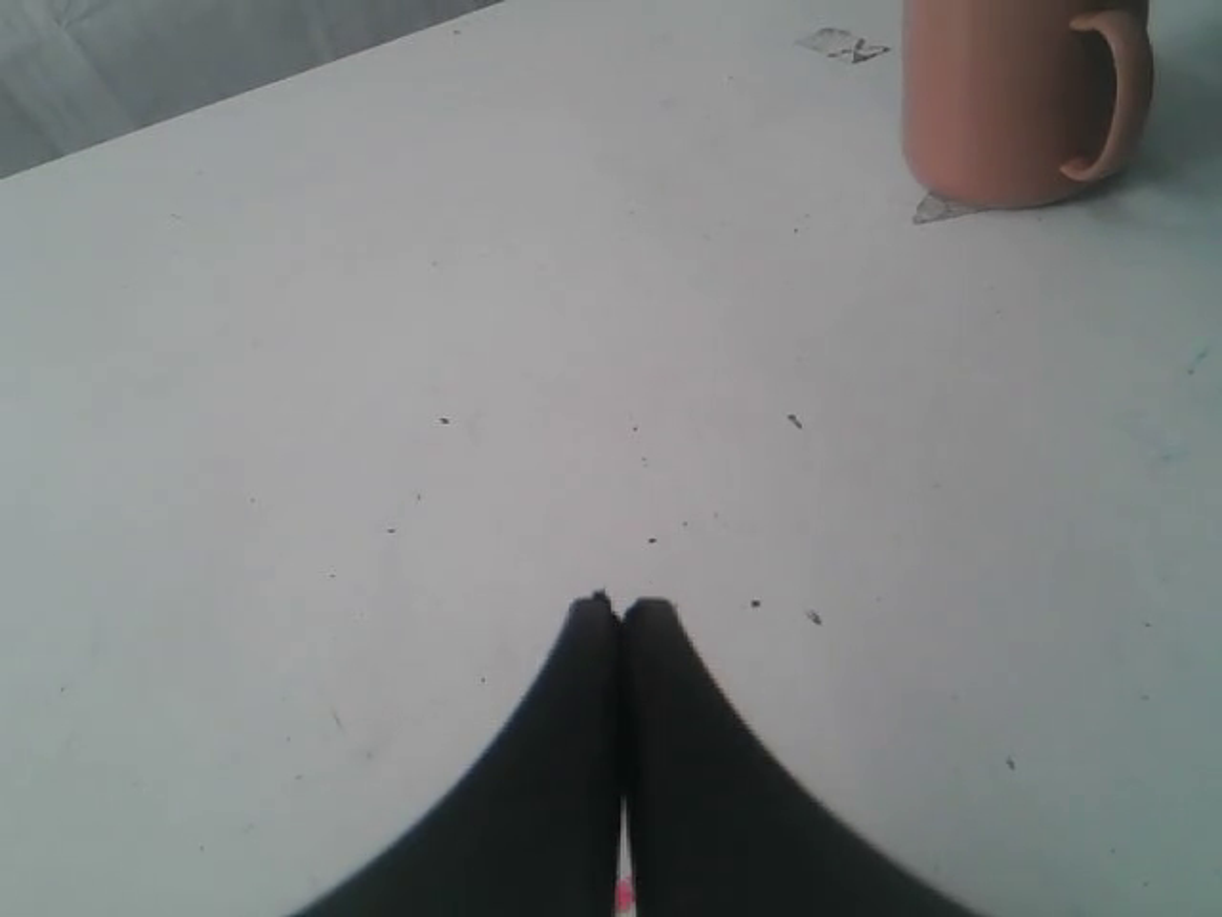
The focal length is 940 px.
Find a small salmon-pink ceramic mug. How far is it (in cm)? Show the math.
Location: (1028, 94)
Opposite edges: (904, 104), (1150, 104)
Size in pixels = 1150 - 904 = 246 px
Actual size ≈ 8.7 cm
Depth = focal length · actual size / size in pixels = 940 · 8.7 / 246 = 33.2 cm
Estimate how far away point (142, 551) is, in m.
0.340
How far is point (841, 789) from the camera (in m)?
0.225
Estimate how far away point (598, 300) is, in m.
0.383
